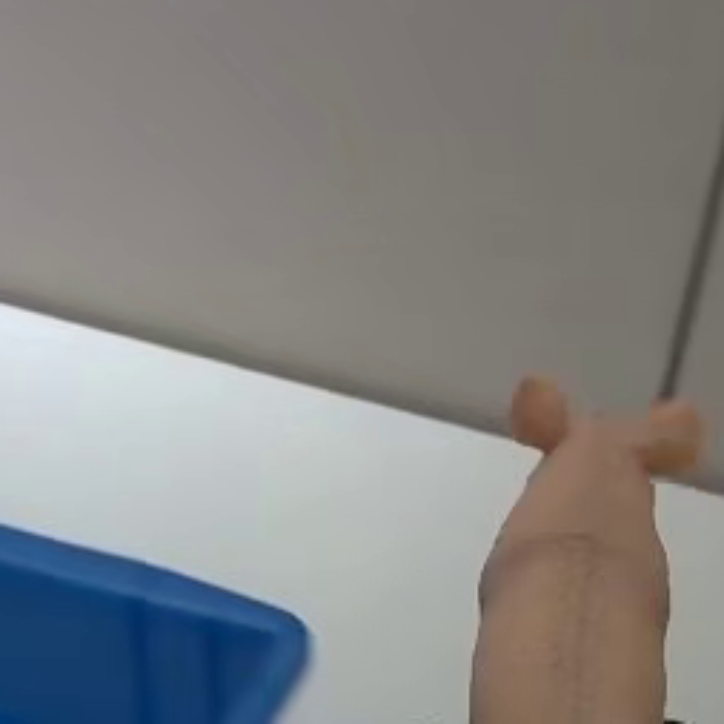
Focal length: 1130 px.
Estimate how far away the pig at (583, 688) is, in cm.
16.6
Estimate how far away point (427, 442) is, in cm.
51.1
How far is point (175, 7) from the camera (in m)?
0.467
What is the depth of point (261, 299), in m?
0.534
